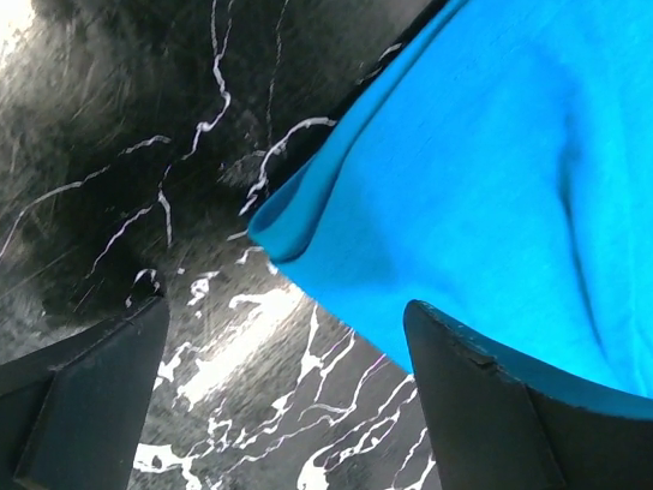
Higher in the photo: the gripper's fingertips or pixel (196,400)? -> The gripper's fingertips.
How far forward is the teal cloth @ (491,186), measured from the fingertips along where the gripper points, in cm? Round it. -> 5 centimetres.
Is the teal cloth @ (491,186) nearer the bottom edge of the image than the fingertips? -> No.
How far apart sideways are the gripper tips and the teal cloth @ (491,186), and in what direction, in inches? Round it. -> Right 3 inches.
